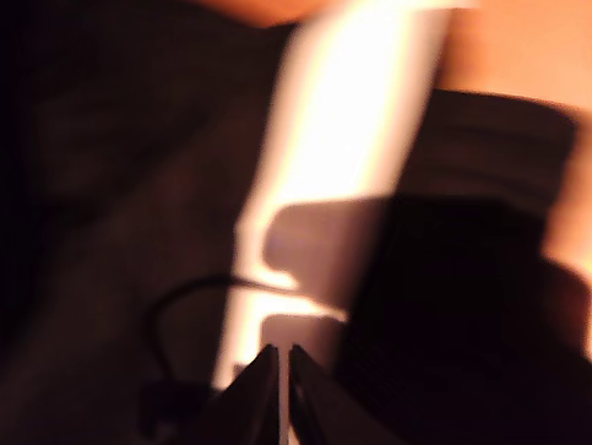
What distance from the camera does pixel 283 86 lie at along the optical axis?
235 millimetres

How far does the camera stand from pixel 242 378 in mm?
108

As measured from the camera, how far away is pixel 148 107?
0.845 ft

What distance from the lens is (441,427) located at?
192 millimetres

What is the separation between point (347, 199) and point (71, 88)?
0.15 meters

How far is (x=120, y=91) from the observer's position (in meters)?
0.27

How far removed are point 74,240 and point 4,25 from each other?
0.13 m

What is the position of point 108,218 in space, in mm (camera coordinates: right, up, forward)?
(-85, 2, 251)

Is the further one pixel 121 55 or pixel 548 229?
pixel 121 55

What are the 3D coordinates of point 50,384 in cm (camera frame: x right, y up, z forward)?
(-10.7, -7.1, 23.8)

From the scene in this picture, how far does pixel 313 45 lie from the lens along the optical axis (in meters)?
0.23

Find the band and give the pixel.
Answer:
(347, 157)

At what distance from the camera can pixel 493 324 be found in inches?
7.71

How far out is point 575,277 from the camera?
19.3cm

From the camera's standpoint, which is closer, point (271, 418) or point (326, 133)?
point (271, 418)

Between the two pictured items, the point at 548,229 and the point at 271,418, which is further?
the point at 548,229

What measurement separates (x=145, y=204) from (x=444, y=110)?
0.13m

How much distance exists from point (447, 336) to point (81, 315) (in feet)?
0.51
